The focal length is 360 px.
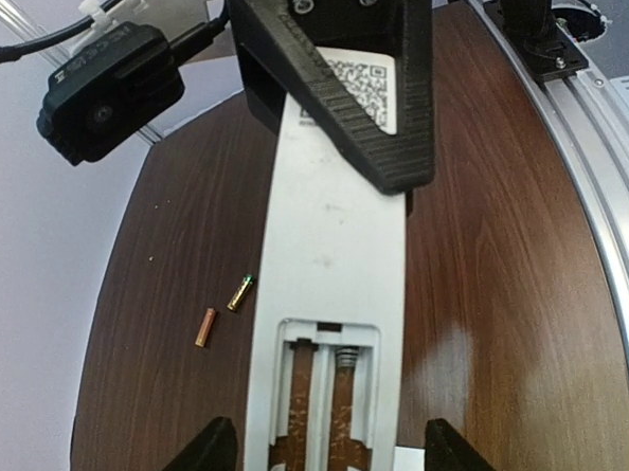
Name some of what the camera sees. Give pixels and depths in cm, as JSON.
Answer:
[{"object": "remote control", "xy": [331, 253], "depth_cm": 8.4}, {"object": "batteries", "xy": [203, 327], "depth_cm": 36.6}, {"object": "tabletop", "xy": [508, 306], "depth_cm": 22.8}, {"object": "black-and-white QR-style label", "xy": [363, 85], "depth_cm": 9.6}]

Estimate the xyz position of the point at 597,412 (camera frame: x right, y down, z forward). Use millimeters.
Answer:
(183, 112, 160)

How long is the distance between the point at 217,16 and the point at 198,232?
38.2 cm

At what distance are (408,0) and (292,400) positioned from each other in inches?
4.61

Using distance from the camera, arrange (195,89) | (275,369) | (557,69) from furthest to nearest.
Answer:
(195,89) → (557,69) → (275,369)

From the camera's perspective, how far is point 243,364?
0.327 meters

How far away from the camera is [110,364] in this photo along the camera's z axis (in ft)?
1.469

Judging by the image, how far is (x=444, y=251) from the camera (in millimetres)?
277

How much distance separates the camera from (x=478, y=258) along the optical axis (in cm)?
25.8

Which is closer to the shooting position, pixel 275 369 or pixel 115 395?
pixel 275 369

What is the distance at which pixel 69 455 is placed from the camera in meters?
0.423

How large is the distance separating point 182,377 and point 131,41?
0.355 metres

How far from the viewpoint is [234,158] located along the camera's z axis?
1.683 feet

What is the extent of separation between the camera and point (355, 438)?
0.074m

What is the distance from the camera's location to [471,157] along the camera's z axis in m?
0.305

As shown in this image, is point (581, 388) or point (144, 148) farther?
point (144, 148)

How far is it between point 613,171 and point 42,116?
364 millimetres

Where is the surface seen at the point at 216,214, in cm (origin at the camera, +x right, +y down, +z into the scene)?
(-13.1, -2.9, 46.8)
